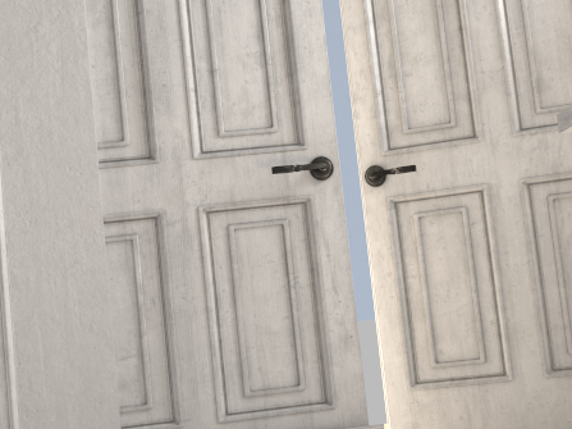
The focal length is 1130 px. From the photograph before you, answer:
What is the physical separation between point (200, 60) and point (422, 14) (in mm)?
895

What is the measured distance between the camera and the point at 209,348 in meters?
3.70

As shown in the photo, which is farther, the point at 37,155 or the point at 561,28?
the point at 561,28

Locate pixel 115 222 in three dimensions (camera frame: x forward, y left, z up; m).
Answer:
(3.74, 0.55, -0.02)

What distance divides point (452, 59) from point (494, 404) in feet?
4.09

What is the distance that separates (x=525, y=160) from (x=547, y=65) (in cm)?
35

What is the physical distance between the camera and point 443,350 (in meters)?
4.08

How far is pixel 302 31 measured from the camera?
12.5ft

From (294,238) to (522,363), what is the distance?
3.05 ft

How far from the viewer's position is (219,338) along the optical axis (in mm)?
3728

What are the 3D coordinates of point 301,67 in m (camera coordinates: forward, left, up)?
(3.81, -0.05, 0.50)

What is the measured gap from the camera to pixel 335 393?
3.72 metres

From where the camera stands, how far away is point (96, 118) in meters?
3.77

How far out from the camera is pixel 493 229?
13.1 feet

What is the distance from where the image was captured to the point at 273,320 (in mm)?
3746

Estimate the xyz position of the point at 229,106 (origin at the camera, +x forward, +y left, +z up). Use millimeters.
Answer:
(3804, 187, 360)

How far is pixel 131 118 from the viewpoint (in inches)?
149

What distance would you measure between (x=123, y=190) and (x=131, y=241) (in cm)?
17

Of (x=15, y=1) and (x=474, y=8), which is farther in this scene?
(x=474, y=8)

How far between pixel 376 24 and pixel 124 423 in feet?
5.57
